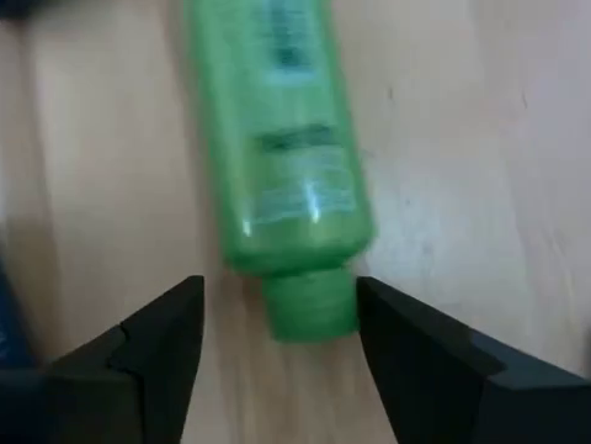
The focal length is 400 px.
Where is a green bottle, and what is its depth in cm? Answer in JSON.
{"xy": [293, 209], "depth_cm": 8.7}
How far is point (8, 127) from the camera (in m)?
0.121
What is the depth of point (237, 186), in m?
0.090
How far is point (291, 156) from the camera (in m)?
0.088
